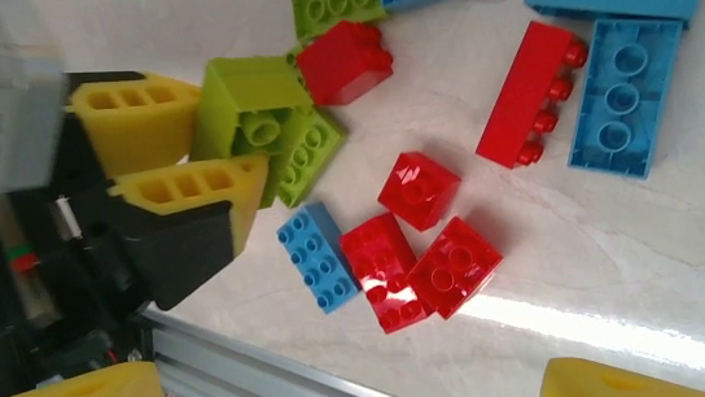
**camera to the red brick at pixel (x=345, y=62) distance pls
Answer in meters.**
Estimated at 0.274 meters.

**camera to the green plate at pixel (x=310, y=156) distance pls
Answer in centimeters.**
Around 32.1 centimeters.

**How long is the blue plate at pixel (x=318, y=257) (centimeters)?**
6.3 centimeters end to end.

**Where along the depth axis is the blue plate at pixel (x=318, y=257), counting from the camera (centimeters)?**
Approximately 31.8 centimeters.

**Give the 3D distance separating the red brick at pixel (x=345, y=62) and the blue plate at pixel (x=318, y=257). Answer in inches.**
Just about 4.7 inches.

